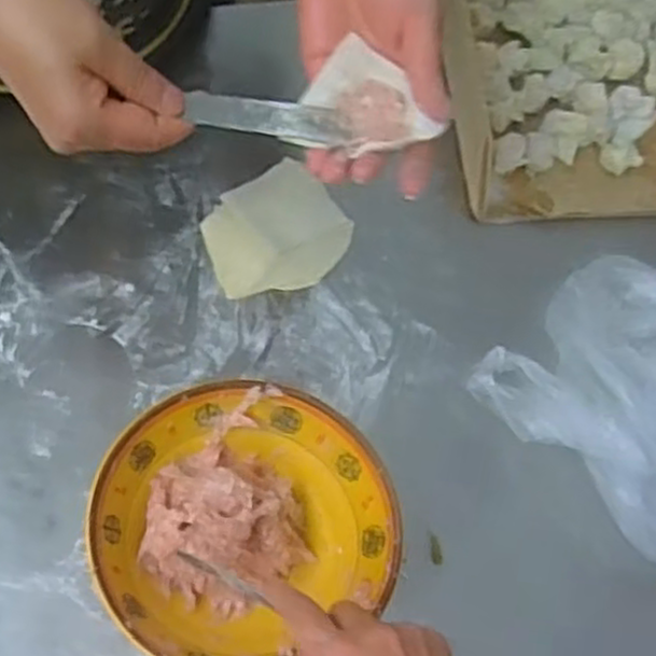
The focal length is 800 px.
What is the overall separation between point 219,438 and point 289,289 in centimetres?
16.0

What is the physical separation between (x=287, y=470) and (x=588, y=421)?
223 millimetres

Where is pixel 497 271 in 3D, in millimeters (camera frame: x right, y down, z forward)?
(138, -39, 720)

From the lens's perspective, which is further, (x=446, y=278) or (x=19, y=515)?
(x=446, y=278)

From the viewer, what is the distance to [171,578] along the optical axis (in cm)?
51.8

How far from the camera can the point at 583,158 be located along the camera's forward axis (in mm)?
767

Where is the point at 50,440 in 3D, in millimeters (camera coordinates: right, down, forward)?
(-207, 83, 574)

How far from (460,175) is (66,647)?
1.637ft

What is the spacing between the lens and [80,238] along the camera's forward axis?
0.655 m

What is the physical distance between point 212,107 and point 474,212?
0.957ft

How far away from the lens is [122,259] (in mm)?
653

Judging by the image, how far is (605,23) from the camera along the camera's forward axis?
0.799 meters

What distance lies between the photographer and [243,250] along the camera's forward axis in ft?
2.143

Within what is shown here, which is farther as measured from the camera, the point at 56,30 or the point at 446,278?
the point at 446,278

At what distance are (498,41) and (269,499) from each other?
468 millimetres

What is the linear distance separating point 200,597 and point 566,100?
0.523 meters

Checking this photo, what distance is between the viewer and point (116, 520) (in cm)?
50.1

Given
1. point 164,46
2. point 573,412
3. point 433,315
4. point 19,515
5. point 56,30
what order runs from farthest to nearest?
point 164,46, point 433,315, point 573,412, point 19,515, point 56,30

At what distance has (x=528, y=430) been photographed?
2.056ft

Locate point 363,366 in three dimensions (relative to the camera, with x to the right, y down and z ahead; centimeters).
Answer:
(2.6, 3.4, 64.9)

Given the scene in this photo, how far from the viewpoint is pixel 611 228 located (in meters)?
0.734

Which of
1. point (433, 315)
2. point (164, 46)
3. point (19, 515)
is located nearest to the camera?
point (19, 515)

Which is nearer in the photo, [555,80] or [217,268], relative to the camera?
[217,268]
